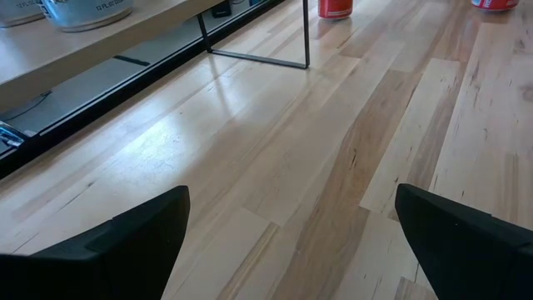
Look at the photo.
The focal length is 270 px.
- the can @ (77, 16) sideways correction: left 133 mm
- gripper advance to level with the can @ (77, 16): 93 mm
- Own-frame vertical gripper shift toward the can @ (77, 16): up
